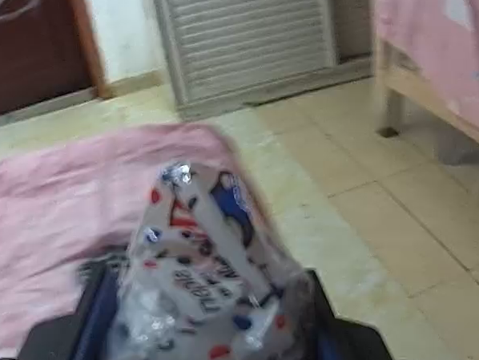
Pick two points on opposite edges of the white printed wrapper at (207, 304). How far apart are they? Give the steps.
True size ≈ 4.1 cm
Endpoints: (120, 284), (309, 328)
Size in pixels = √((309 - 120)² + (328 - 284)²) = 194 px
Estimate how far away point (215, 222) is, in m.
0.110
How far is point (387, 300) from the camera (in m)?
1.137
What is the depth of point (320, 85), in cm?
228.4
